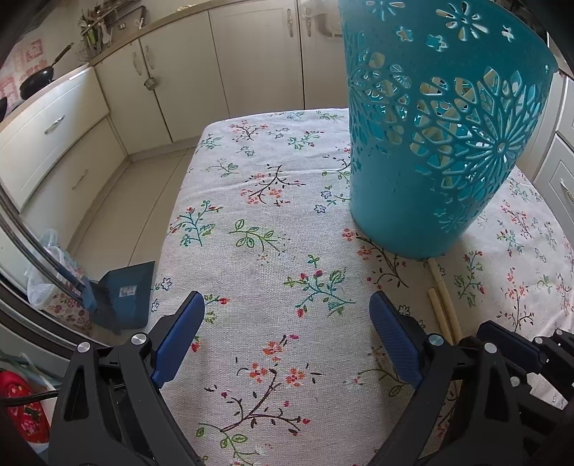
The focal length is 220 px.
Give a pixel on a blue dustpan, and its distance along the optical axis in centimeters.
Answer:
(126, 294), 56.2 centimeters

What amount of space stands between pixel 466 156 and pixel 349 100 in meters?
0.071

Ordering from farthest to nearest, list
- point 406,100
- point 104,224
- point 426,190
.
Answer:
point 104,224 > point 426,190 > point 406,100

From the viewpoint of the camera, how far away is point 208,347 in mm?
108

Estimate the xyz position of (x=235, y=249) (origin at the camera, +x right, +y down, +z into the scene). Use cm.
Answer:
(-3.5, 1.2, 15.1)

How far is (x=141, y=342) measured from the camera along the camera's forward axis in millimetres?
62

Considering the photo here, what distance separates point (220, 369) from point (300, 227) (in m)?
0.109

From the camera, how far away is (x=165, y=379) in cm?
5.8

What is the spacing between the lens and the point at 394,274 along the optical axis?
13.1cm

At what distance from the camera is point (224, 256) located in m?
0.148

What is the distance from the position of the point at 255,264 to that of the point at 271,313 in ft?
0.115

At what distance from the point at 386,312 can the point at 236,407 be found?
9.0 cm

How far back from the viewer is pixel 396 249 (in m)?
0.136

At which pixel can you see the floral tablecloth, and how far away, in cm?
(273, 222), 16.3 cm

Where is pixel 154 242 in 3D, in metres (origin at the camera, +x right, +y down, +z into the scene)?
(-0.484, 0.037, 0.712)

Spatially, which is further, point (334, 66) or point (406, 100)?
point (334, 66)

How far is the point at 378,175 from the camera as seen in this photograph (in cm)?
10.9

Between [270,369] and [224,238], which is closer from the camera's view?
[270,369]

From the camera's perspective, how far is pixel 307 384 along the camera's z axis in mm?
94

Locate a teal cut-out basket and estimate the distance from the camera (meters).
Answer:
(438, 136), 0.067 meters
